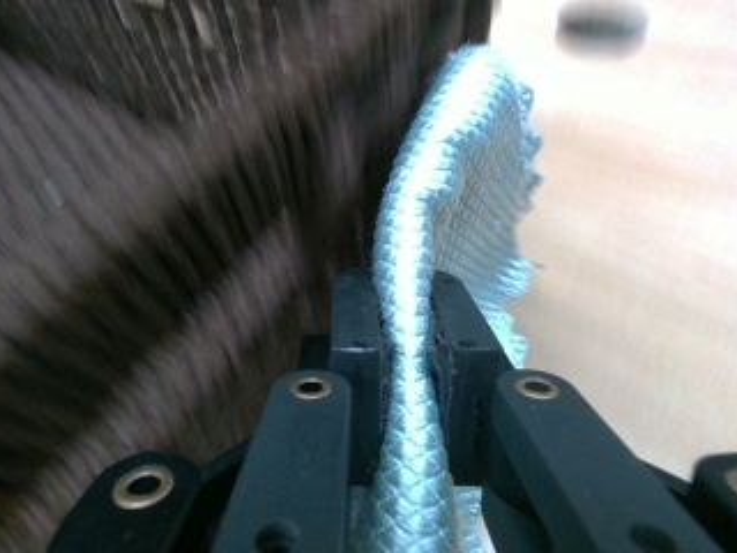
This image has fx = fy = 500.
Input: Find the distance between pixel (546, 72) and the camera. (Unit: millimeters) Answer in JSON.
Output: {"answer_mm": 281}
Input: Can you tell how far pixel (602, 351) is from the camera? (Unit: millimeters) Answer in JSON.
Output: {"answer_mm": 179}
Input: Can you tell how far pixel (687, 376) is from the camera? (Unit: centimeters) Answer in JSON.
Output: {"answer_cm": 17.2}
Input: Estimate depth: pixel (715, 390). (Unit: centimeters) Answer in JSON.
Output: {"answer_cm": 16.8}
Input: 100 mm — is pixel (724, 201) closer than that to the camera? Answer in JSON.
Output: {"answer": false}
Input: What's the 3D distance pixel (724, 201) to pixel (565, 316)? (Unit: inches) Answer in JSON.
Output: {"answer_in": 3.7}
